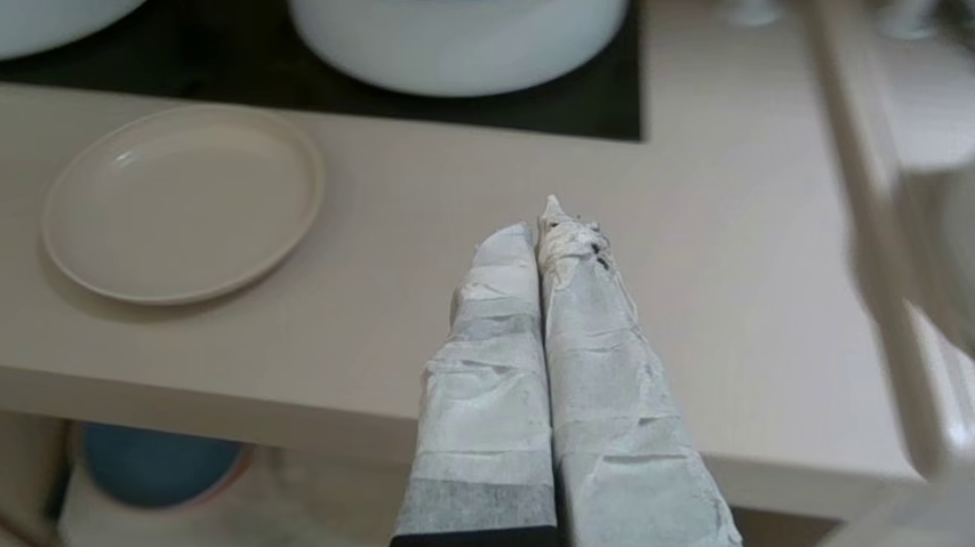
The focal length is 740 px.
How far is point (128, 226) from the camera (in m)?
0.536
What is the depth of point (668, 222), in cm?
54.2
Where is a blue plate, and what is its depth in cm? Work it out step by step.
Position in the image: (156, 467)
Endpoints: (82, 460), (221, 478)
Apparent size = √((221 − 82)² + (478 − 460)²) = 140 px
Real size ≈ 16.5 cm
Distance from the camera = focal length × real size / apparent size = 740 × 16.5 / 140 = 87.2 cm
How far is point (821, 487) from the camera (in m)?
0.449
